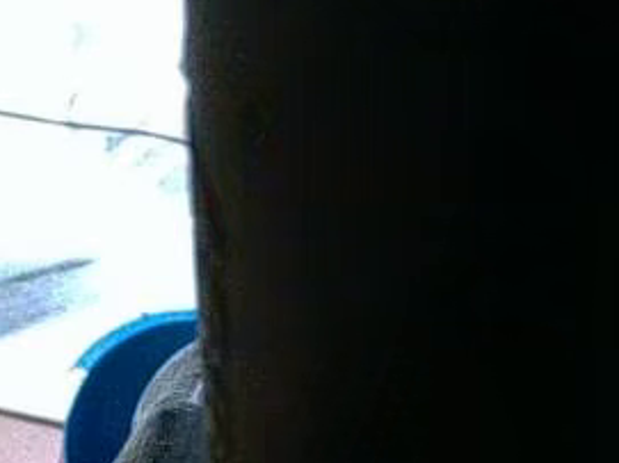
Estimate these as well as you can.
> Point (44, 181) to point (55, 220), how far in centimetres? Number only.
6.3
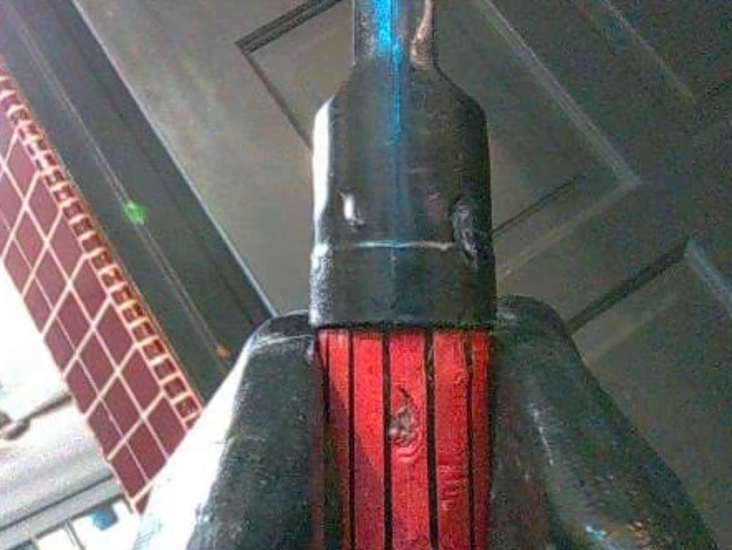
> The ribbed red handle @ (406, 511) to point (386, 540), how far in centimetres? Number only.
0.4
